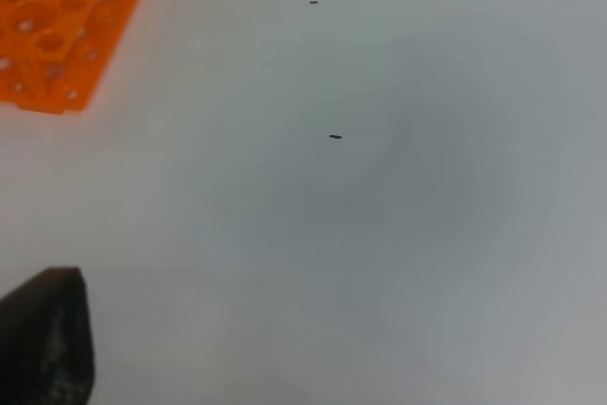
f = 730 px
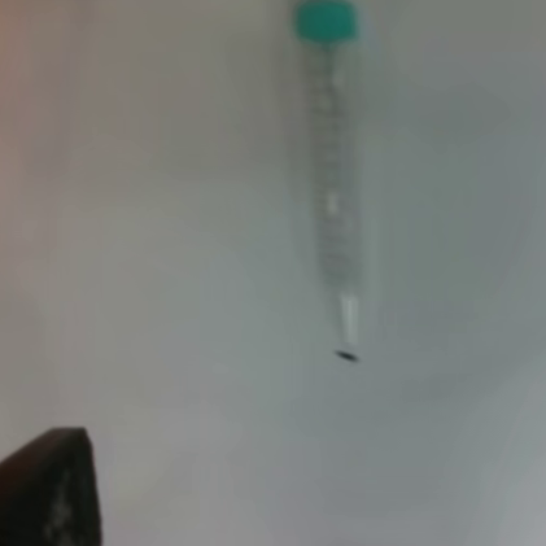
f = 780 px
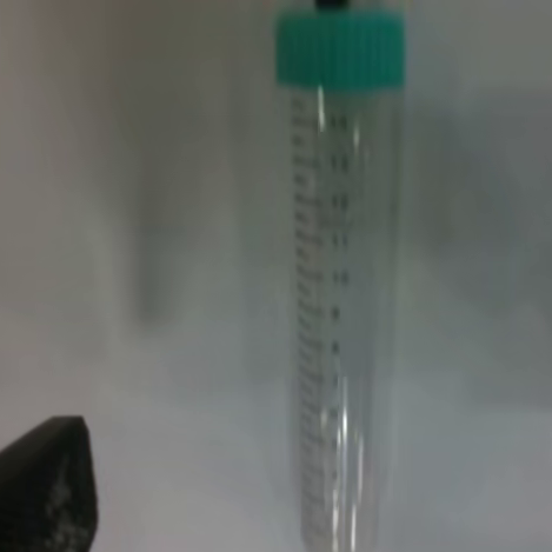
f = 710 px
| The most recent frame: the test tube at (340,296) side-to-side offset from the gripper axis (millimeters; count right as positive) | -3 |
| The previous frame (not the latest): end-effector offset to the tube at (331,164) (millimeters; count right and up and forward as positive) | [-15, 10, 166] |
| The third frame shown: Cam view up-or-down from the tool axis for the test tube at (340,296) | up |
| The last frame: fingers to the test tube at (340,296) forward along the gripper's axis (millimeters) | 24 |
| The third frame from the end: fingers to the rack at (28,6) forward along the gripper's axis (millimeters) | 329 |
